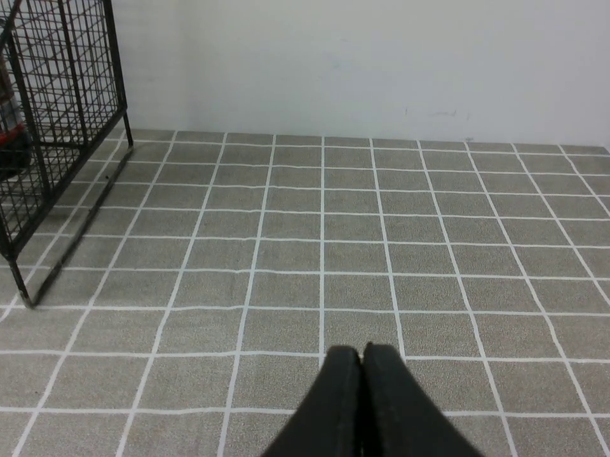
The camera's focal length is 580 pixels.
Query: Where along the depth axis is the spot at 239,141, counting from the camera (inches)? Leave out the unit.
Result: 22.9
Query: For the spot at 408,98 and the spot at 600,377, which is farther from the camera?
Result: spot at 408,98
Query: Say which is more distant from the camera: the spot at 321,58 or the spot at 105,317.
Result: spot at 321,58
Query: depth of the tiled table near 433,254
Measure in inches. Leave out the unit.
Result: 16.6
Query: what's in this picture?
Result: a mostly empty grey tiled surface with light grid lines, a black wire mesh rack at the left, a pale wall behind and dark gripper fingers at the bottom.
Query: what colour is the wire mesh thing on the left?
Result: it's black.
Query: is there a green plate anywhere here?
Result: no, there's no green plate in view.
